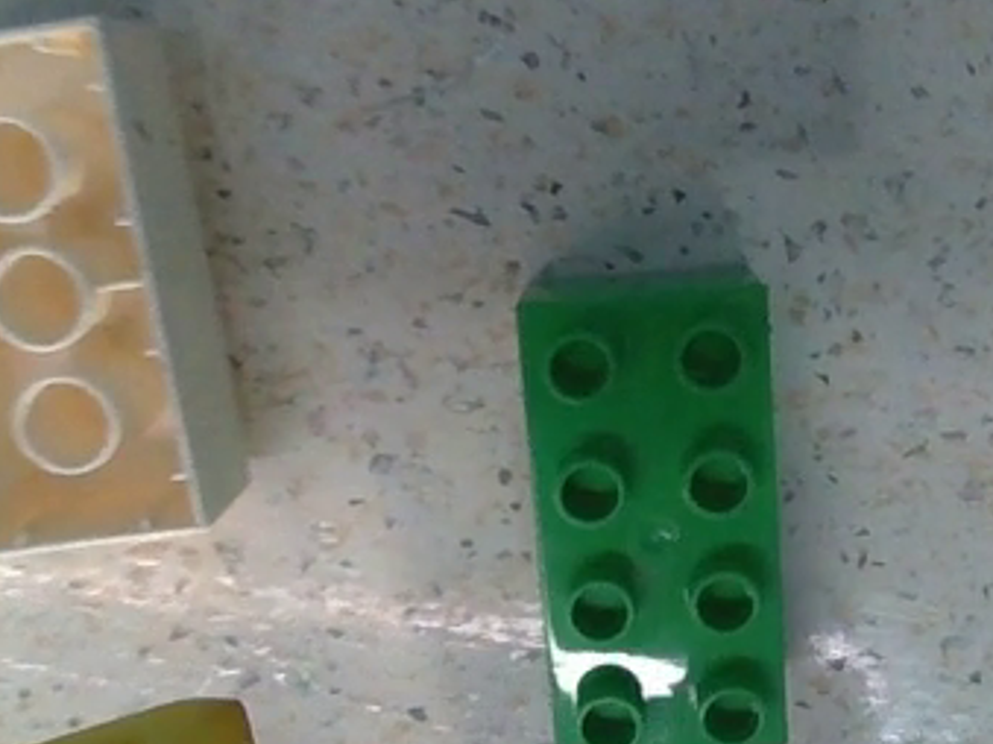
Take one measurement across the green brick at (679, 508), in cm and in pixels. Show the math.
Physical size ≈ 3.1 cm
Edge pixels: (536, 518), (781, 501)
Apparent size = √((781 - 536)² + (518 - 501)²) = 246 px
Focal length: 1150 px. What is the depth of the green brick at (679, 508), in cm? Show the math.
Depth = focal length × physical size / apparent size = 1150 × 3.1 / 246 = 14.5 cm
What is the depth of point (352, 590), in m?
0.170
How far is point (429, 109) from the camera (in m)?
0.156
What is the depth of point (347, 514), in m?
0.167
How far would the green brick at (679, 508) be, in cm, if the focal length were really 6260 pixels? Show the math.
Depth = focal length × physical size / apparent size = 6260 × 3.1 / 246 = 78.9 cm
